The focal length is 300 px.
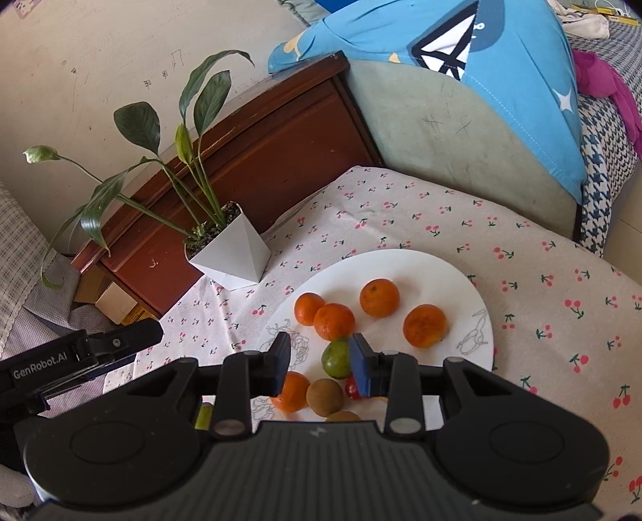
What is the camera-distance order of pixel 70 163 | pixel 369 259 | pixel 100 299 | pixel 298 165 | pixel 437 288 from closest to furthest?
pixel 437 288 → pixel 369 259 → pixel 298 165 → pixel 100 299 → pixel 70 163

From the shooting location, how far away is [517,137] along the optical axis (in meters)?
0.207

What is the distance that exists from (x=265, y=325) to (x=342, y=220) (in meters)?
0.163

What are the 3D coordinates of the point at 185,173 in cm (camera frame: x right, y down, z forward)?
(-16.7, -12.3, 34.4)

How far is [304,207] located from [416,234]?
20.1 cm

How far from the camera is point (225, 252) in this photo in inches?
13.25

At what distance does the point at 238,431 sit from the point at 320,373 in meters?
0.183

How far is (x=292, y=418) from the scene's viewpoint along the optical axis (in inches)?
8.29

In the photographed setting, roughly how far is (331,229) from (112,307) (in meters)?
0.477

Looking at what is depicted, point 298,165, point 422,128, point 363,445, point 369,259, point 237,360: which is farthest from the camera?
point 298,165

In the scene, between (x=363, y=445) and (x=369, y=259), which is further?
(x=369, y=259)

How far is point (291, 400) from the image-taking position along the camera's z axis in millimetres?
204

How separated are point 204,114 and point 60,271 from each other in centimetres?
52.8

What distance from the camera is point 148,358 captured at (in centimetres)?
38.3

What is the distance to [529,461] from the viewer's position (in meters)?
0.037

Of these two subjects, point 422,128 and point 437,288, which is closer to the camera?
point 437,288

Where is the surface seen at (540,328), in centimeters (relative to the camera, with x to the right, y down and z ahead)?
(15.4, 4.1, 16.2)

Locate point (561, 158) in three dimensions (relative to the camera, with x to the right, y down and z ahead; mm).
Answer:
(216, -98, 184)

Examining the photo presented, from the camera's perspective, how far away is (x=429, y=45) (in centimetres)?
21.1

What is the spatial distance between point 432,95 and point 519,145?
0.366 feet

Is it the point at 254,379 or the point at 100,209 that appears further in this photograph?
the point at 100,209

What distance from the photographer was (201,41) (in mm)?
548

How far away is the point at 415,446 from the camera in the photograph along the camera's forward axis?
49mm
